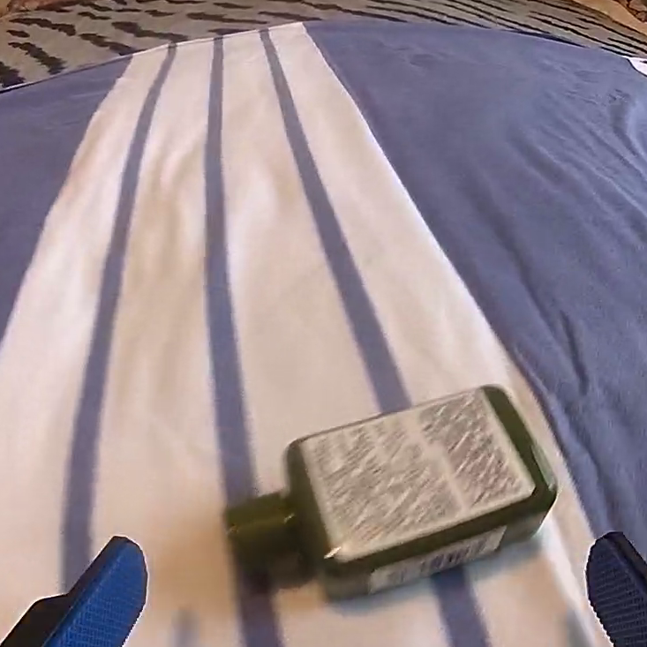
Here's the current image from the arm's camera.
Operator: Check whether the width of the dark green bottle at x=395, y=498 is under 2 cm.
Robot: No.
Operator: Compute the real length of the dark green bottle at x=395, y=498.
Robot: About 8.1 cm.
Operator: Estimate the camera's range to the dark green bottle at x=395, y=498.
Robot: About 12.6 cm.
